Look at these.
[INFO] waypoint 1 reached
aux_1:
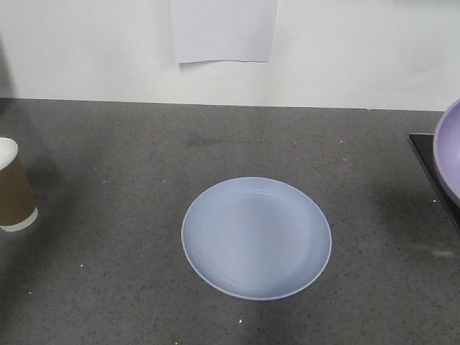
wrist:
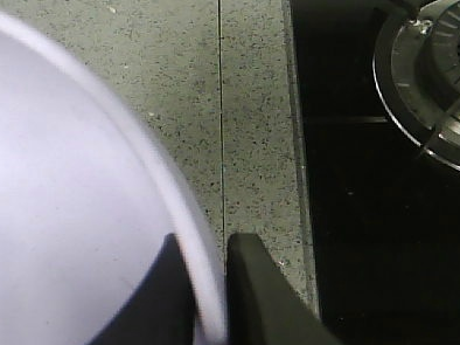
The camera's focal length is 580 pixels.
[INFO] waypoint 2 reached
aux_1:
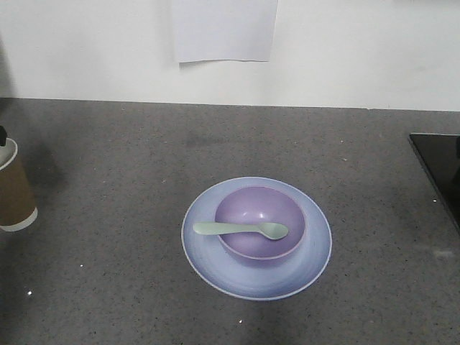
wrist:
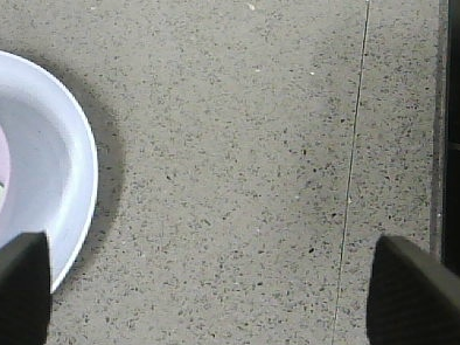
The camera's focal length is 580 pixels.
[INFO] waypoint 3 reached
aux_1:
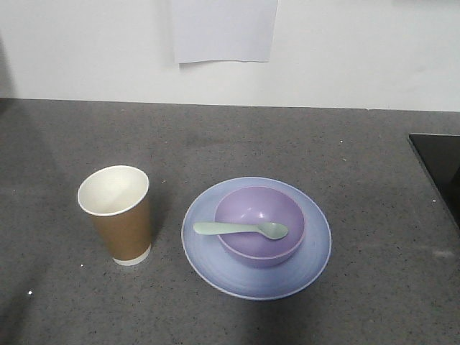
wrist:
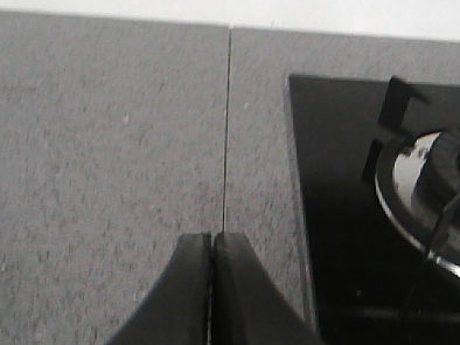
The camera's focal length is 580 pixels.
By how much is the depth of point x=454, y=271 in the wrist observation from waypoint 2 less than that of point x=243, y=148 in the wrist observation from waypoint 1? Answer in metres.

0.06 m

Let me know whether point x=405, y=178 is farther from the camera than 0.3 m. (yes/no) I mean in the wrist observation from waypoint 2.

yes

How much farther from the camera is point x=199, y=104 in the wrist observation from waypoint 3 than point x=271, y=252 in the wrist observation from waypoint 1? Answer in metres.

0.15 m

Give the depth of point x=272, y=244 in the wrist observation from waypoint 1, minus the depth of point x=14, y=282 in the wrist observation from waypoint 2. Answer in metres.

0.30 m

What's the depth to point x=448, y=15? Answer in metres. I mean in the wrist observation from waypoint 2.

0.45 m

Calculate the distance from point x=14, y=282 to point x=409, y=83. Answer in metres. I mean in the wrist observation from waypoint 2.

0.38 m

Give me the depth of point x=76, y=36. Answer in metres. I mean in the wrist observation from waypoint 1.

0.47 m

